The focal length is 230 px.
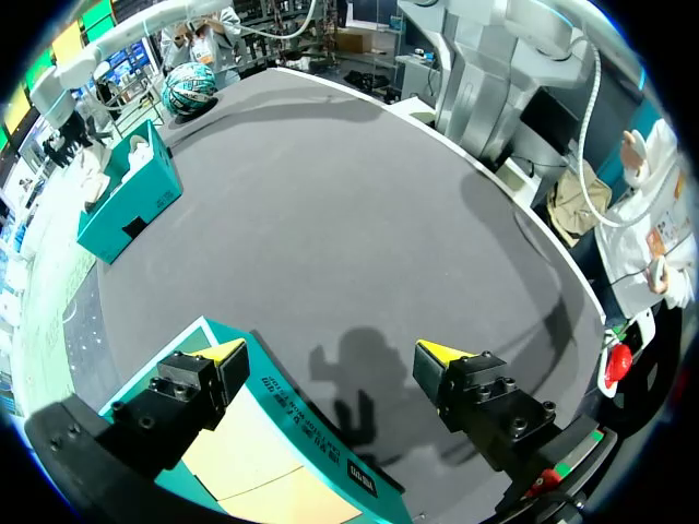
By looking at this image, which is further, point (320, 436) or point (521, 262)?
point (521, 262)

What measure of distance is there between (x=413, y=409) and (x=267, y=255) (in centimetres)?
34.7

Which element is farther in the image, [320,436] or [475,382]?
[320,436]

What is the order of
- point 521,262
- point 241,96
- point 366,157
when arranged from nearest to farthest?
point 521,262, point 366,157, point 241,96

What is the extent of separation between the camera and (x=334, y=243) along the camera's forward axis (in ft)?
1.293

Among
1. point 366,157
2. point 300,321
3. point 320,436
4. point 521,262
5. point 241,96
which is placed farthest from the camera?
point 241,96

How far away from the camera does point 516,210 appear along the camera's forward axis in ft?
1.414

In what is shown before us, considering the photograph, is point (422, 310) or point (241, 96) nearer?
point (422, 310)

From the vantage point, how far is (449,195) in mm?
439

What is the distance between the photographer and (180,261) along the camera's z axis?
1.261ft

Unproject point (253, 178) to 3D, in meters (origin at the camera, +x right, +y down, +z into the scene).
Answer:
(-0.196, -0.184, 0.465)

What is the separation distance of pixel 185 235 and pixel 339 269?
339 millimetres

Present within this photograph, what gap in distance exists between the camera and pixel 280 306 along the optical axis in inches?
13.83

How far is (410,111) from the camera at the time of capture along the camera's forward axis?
950 mm

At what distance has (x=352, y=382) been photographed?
0.996 feet

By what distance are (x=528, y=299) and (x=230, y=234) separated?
1.961 feet

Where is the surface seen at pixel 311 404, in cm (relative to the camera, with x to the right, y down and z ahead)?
(-4.5, 20.9, 29.0)

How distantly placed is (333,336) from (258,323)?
0.396ft

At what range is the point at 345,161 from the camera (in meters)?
0.480

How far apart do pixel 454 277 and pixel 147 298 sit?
1.974 feet

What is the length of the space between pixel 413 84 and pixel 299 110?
909 mm

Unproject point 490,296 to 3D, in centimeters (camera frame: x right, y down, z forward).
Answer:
(26.6, 6.3, 34.9)

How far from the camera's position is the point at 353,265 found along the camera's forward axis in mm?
378
